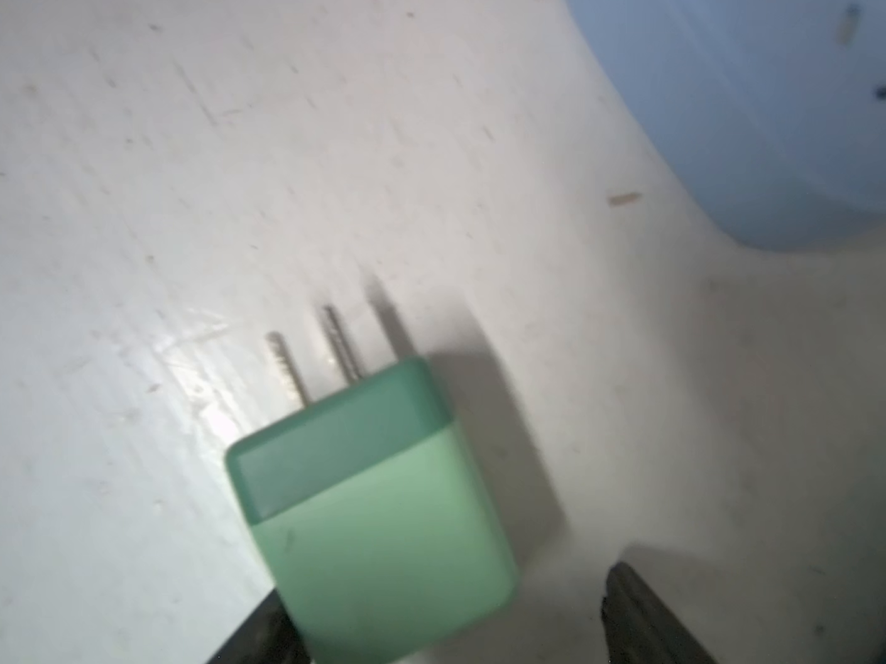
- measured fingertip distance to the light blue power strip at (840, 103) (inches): 4.5
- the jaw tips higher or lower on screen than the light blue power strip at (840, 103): lower
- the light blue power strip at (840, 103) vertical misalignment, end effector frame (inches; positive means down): -3.5
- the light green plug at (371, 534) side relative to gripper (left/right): left
